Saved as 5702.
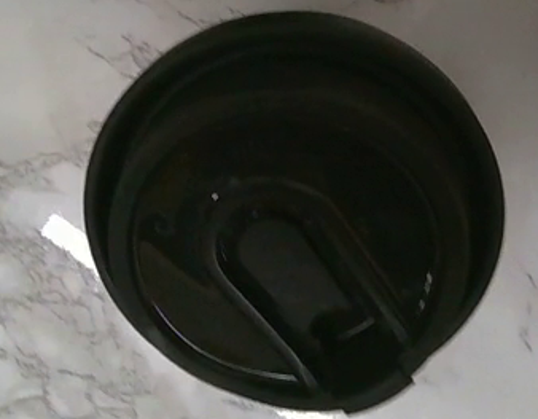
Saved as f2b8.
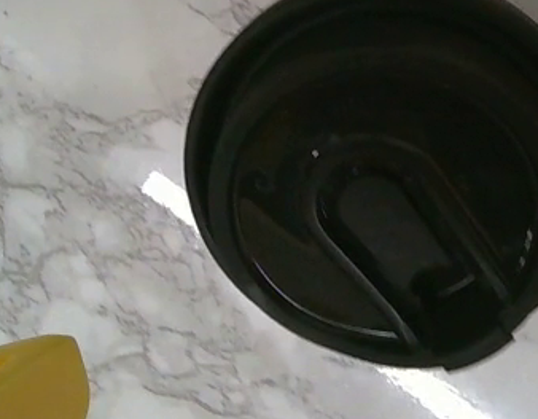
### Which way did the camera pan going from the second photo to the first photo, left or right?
Right.

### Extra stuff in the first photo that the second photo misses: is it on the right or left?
Right.

